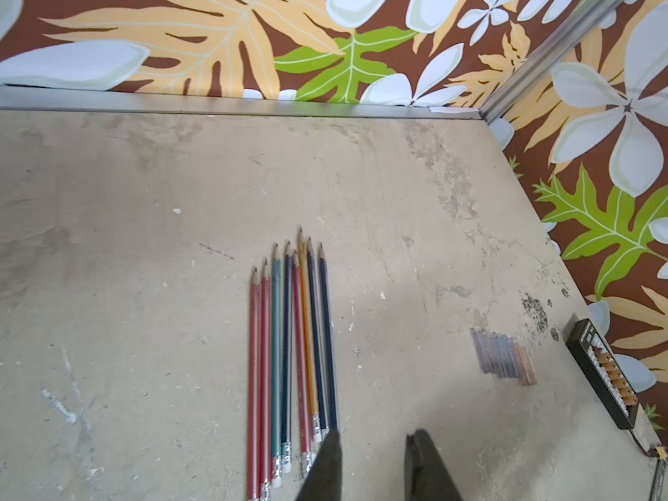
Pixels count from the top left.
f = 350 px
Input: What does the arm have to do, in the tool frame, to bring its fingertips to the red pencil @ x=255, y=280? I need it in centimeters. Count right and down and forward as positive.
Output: -10.8, 7.3, 20.8
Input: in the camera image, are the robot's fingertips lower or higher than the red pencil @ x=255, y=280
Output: lower
